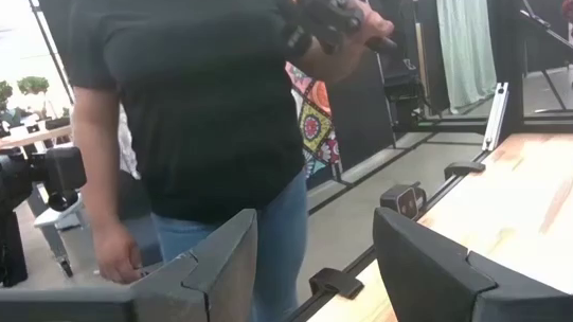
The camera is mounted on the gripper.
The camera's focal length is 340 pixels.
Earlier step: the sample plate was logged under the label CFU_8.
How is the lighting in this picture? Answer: Bright, with washed-out highlights
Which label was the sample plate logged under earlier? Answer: The sample plate was logged under the label CFU_8.
If I'm looking through this camera, how far away is the spot at pixel (54, 156)? Answer in millimetres. Tell me briefly. Answer: I'd estimate 357 mm.
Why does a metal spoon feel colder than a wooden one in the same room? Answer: Metal conducts heat away from your hand faster than wood does.
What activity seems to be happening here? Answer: Possibly setting up or operating a robot
From the spot at pixel (563, 115), how far is the dark shirt at (198, 94)? Answer in millimetres. Tell me briefly. Answer: That's roughly 716 mm.
Tell me which of the spot at pixel (7, 201) and the spot at pixel (432, 9) is more distant from the lens. Tell me briefly. Answer: The farther one is the spot at pixel (432, 9).
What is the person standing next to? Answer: The person is standing next to a light wooden tabletop with a dark edge.
How far does the dark shirt at (198, 94) lie from the point of view of this shot? Answer in millimetres. Tell me briefly. Answer: Somewhere near 563 mm.
